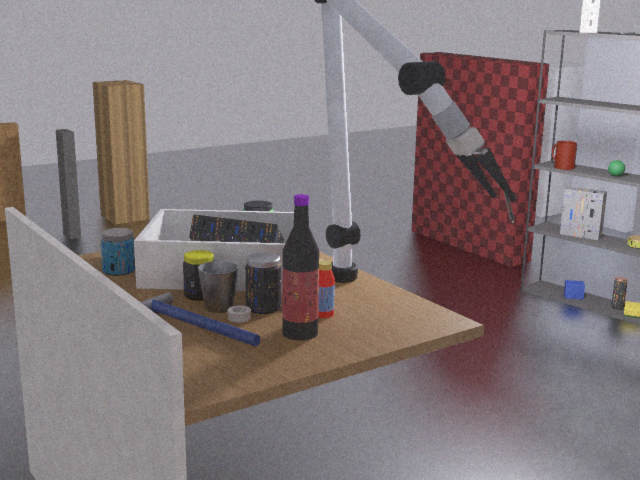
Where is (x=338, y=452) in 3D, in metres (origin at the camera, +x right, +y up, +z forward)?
(0.055, -0.627, 2.500)

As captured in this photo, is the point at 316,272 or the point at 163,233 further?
the point at 163,233

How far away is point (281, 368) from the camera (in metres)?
1.638

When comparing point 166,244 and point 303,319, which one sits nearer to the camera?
point 303,319

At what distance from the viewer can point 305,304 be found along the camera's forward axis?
1746mm

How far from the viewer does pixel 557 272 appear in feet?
13.482

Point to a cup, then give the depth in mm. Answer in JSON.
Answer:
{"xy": [218, 285], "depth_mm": 1877}

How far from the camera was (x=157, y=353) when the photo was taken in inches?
57.33

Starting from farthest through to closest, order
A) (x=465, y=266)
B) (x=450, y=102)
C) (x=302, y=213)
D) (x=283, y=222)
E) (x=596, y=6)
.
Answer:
(x=465, y=266)
(x=596, y=6)
(x=283, y=222)
(x=302, y=213)
(x=450, y=102)

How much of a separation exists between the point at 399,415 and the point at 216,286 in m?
1.076

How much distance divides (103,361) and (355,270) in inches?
27.14

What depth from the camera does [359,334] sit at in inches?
70.98

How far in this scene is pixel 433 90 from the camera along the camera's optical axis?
157.2cm

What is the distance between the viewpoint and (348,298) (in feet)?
6.588

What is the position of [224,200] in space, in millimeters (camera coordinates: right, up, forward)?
(-604, 250, 5358)

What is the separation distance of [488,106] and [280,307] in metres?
2.511

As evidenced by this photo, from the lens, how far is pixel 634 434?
2.629m

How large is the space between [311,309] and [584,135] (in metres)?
3.593
